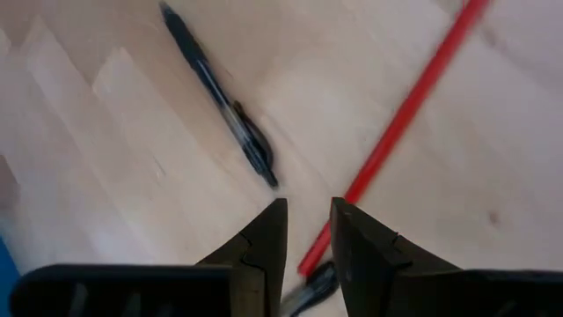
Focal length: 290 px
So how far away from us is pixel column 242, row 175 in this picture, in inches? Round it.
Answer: 7 inches.
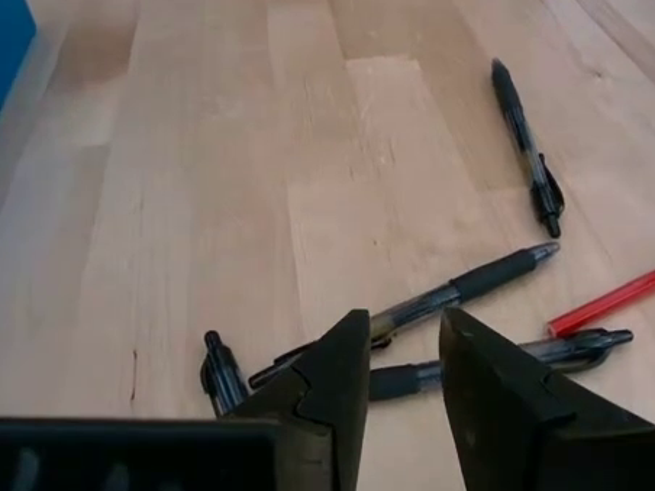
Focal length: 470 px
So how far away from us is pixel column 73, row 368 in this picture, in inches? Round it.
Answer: 7 inches.
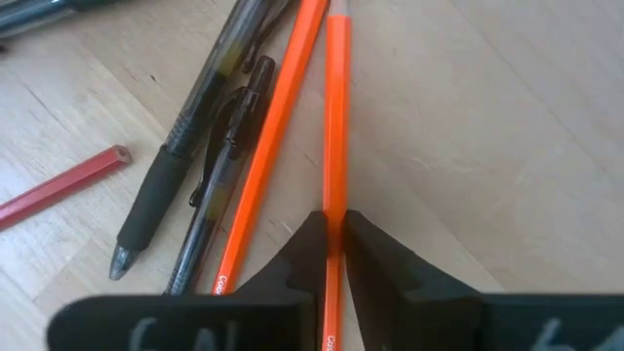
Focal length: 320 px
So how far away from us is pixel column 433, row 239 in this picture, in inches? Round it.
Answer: 3 inches.
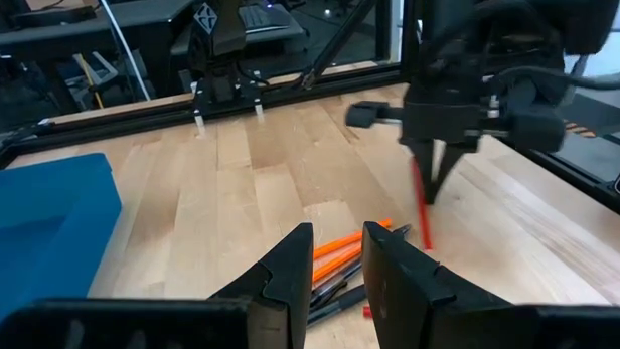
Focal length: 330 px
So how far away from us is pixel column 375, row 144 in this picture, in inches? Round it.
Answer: 18 inches.
